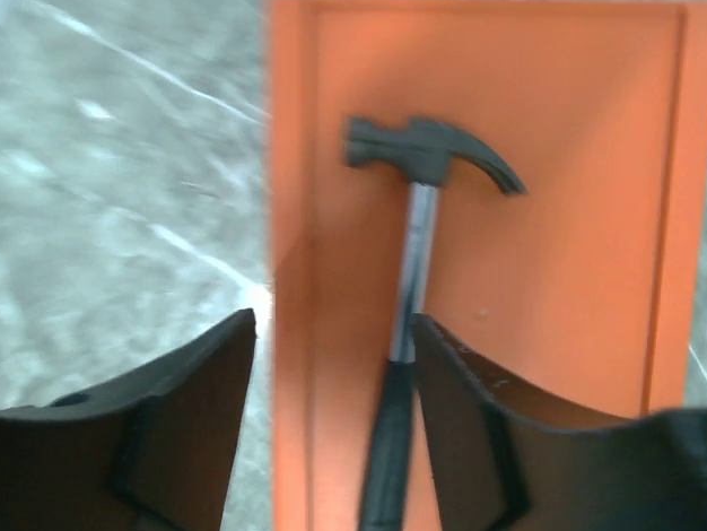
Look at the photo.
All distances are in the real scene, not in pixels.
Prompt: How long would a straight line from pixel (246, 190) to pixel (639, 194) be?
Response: Around 23.3 cm.

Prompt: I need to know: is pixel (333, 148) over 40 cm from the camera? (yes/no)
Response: No.

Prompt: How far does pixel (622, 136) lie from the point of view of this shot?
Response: Around 16.3 cm.

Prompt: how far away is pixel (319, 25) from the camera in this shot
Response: Around 15.7 cm.

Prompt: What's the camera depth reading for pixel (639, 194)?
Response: Around 16.6 cm.

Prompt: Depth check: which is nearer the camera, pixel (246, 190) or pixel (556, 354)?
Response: Pixel (556, 354).

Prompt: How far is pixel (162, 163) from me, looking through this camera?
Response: Around 30.6 cm.

